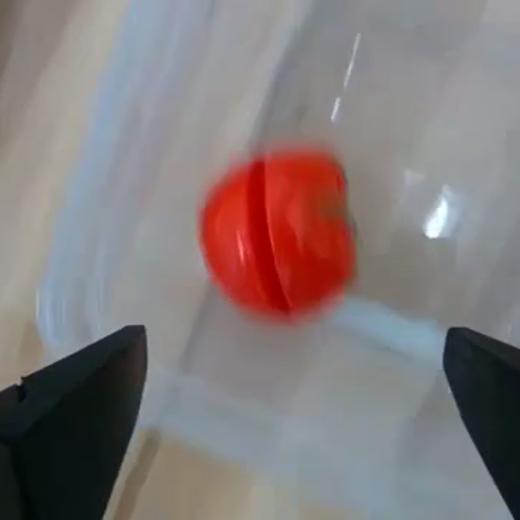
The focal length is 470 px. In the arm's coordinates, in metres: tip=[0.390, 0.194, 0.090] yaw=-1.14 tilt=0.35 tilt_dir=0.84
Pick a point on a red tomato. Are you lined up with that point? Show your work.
Red tomato: at (278, 233)
Spot straight below the gripper: (307, 314)
Gap right in the picture ≈ -0.009 m
Gap up in the picture ≈ 0.027 m
Picture right, in the arm's axes = (cos(yaw), sin(yaw)) = (cos(-1.14), sin(-1.14)) = (0.418, -0.909)
Picture up, in the arm's axes = (-sin(yaw), cos(yaw)) = (0.909, 0.418)
Move = gap right × picture right + gap up × picture up = -0.009 × (0.418, -0.909) + 0.027 × (0.909, 0.418) = (0.021, 0.019) m
Target = tip + move = (0.390, 0.194) + (0.021, 0.019) = (0.411, 0.213) m
Distance to move = √(0.021² + 0.019²) = 0.028 m
Lined up (within 0.02 m)? 0.028 ≥ 0.02, so no
